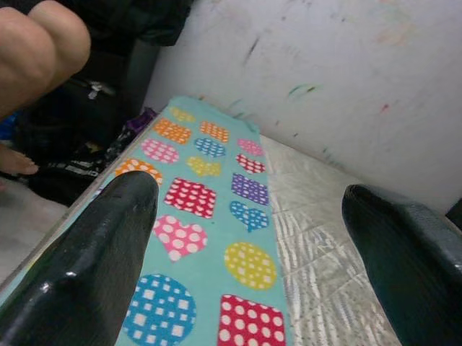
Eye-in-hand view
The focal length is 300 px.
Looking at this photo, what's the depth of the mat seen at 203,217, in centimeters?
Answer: 72.3 cm.
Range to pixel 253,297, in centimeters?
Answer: 58.7 cm.
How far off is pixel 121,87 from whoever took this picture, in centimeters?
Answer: 106.8 cm.
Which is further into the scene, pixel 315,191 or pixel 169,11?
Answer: Pixel 315,191.
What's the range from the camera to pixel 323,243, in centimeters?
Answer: 86.9 cm.
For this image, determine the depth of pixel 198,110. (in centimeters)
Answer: 129.0 cm.
